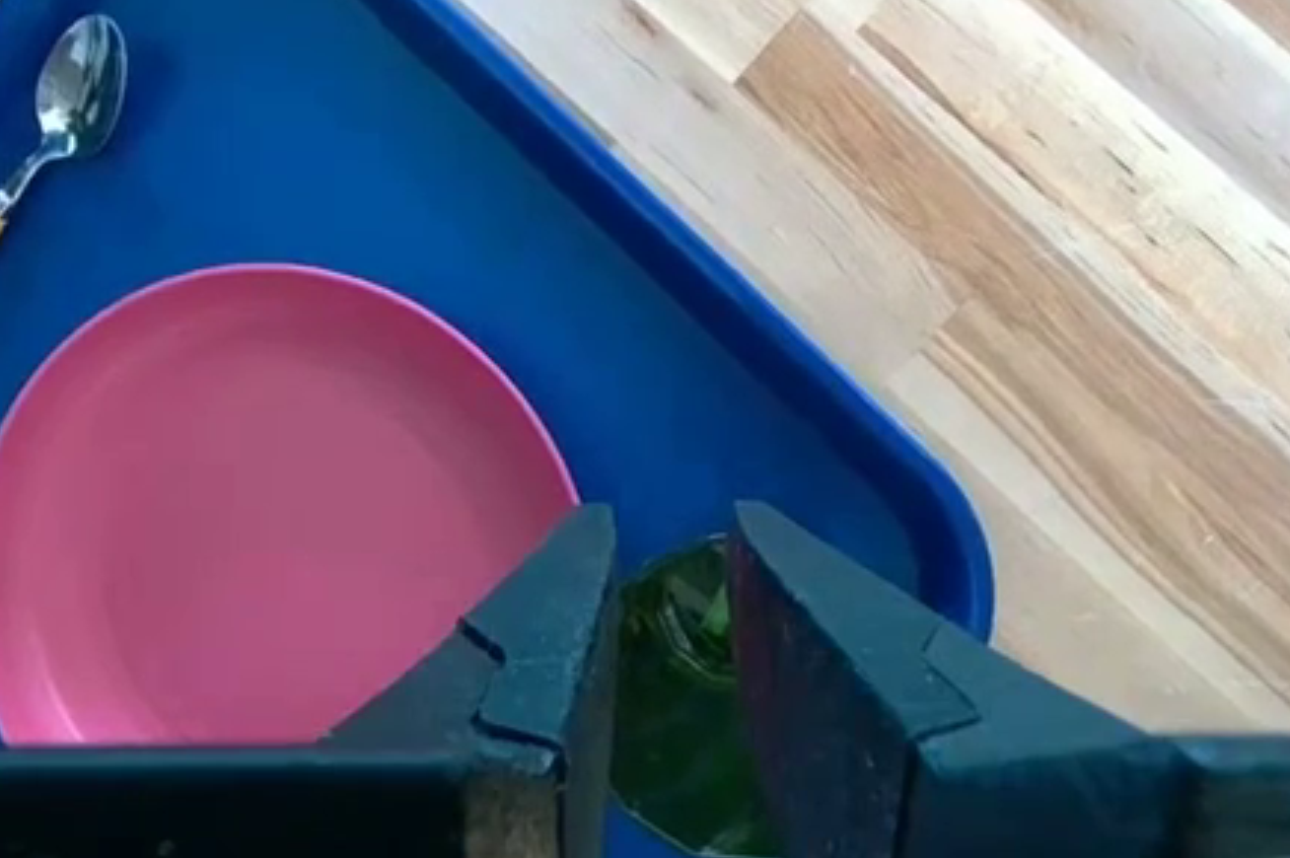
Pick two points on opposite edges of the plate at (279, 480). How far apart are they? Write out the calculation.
Physical size ≈ 23.7 cm
Edge pixels: (0, 734), (432, 317)
Apparent size = √((432 - 0)² + (734 - 317)²) = 600 px
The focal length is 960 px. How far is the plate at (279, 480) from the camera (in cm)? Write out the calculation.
Distance = focal length × physical size / apparent size = 960 × 23.7 / 600 = 37.9 cm
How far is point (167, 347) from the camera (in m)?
0.375
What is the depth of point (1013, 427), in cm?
35.1
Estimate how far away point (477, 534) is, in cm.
37.1
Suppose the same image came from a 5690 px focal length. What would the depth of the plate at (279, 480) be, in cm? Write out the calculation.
Distance = focal length × physical size / apparent size = 5690 × 23.7 / 600 = 224.8 cm
